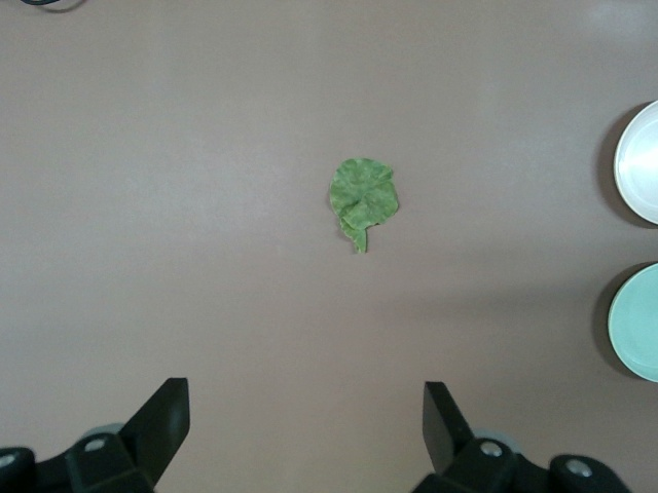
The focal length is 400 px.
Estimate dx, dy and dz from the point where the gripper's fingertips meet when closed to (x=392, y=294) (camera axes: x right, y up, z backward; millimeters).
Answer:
(108, -8, -486)

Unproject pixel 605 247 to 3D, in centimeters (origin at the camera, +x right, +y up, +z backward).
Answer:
(43.7, 0.6, -63.3)

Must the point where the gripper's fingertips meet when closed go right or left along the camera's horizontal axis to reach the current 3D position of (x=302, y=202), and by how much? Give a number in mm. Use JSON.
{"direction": "left", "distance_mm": 37}

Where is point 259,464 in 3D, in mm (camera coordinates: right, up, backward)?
(-126, -372, -688)

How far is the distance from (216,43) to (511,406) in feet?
2.495

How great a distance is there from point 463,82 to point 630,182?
30.1 cm

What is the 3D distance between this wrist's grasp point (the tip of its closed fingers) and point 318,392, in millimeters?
537

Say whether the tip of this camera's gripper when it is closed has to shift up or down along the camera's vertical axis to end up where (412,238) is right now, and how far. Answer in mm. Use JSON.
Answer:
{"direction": "up", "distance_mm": 82}

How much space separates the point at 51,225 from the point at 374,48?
23.62 inches

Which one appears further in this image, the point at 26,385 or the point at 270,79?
the point at 26,385

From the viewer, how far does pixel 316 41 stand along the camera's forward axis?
2.025ft

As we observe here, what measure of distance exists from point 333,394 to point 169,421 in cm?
57.2

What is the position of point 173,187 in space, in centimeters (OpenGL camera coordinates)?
(-25.8, 10.3, -64.6)

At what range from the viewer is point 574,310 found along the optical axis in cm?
64.4

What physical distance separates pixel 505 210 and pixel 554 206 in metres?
0.078

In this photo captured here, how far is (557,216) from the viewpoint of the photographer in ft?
2.069

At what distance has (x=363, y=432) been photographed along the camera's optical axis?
675mm

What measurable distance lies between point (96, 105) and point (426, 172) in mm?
541

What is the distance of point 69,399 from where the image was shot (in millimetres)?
687

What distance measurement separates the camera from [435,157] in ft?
2.059

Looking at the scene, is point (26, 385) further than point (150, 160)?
Yes

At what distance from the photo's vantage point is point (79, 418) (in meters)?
0.689

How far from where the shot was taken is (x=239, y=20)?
0.618 metres

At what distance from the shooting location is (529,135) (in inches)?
24.41
